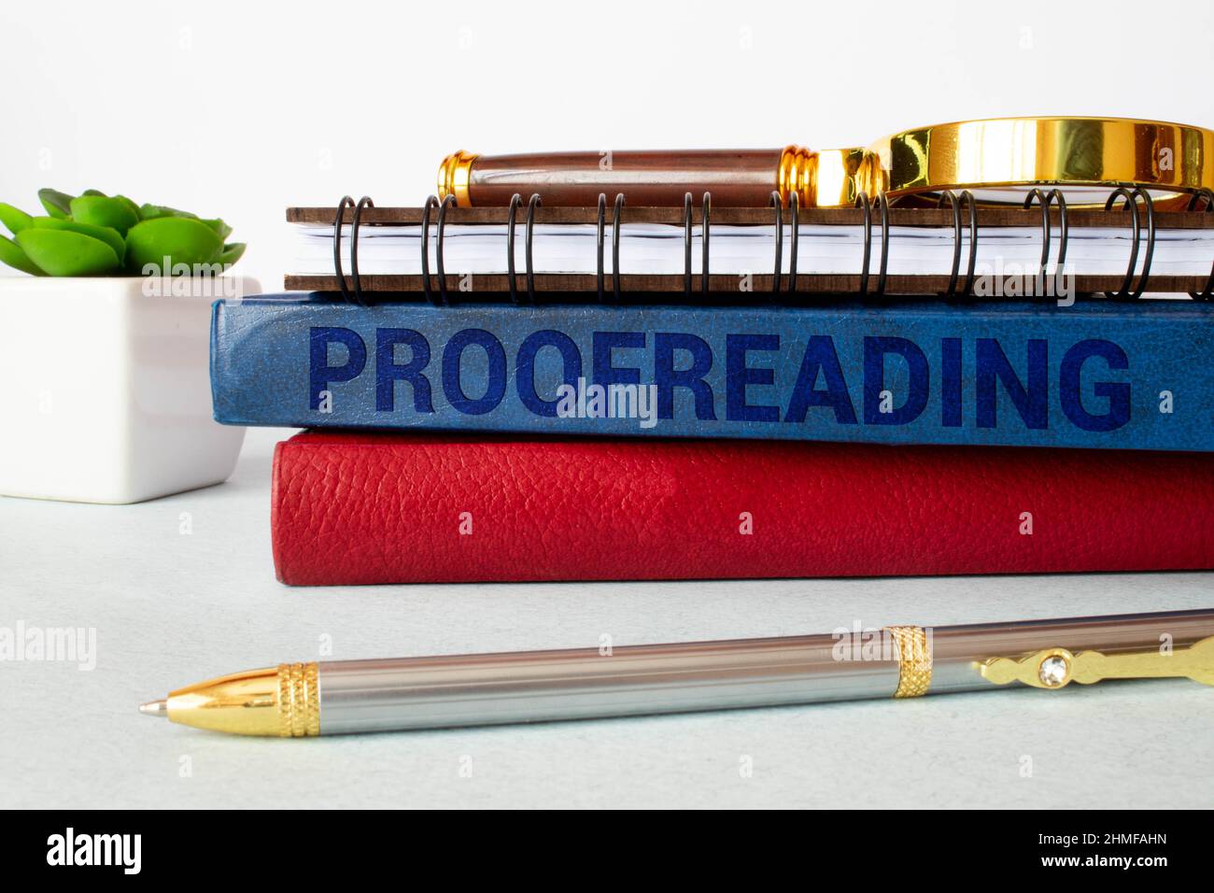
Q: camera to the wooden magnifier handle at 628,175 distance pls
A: approx. 284 mm
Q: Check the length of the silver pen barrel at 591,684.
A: approx. 66 mm
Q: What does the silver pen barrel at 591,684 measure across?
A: approx. 7 mm
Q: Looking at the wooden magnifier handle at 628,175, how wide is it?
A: approx. 8 mm
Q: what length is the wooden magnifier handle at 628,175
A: approx. 60 mm
